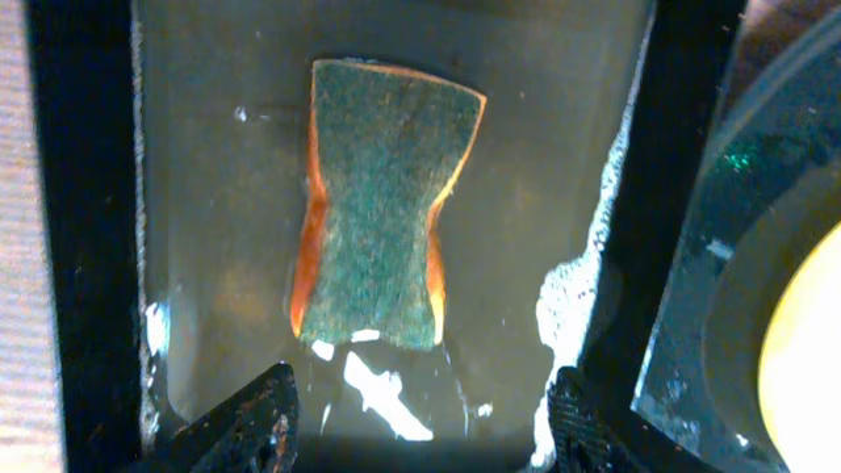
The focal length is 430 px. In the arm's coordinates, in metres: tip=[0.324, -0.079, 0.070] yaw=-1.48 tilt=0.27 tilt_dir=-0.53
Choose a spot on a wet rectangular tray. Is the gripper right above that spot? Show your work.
Wet rectangular tray: pixel (79, 237)
Going straight down, the gripper lands at: (398, 306)
Offset right in the picture ≈ -0.092 m
Offset up in the picture ≈ 0.026 m
Picture right, in the arm's axes = (cos(yaw), sin(yaw)) = (cos(-1.48), sin(-1.48)) = (0.091, -0.996)
Picture up, in the arm's axes = (-sin(yaw), cos(yaw)) = (0.996, 0.091)
Move = offset right × picture right + offset up × picture up = -0.092 × (0.091, -0.996) + 0.026 × (0.996, 0.091) = (0.018, 0.094) m
Goal = tip + move = (0.324, -0.079) + (0.018, 0.094) = (0.342, 0.015) m
Distance to move = √(0.018² + 0.094²) = 0.096 m
Lined up (within 0.02 m)? 0.096 ≥ 0.02, so no
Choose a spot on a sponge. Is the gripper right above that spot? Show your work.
Sponge: pixel (375, 202)
Going straight down, the gripper lands at: (398, 306)
Offset right in the picture ≈ -0.007 m
Offset up in the picture ≈ 0.035 m
Picture right, in the arm's axes = (cos(yaw), sin(yaw)) = (cos(-1.48), sin(-1.48)) = (0.091, -0.996)
Picture up, in the arm's axes = (-sin(yaw), cos(yaw)) = (0.996, 0.091)
Move = offset right × picture right + offset up × picture up = -0.007 × (0.091, -0.996) + 0.035 × (0.996, 0.091) = (0.034, 0.010) m
Goal = tip + move = (0.324, -0.079) + (0.034, 0.010) = (0.358, -0.069) m
Distance to move = √(0.034² + 0.010²) = 0.035 m
Lined up (within 0.02 m)? 0.035 ≥ 0.02, so no
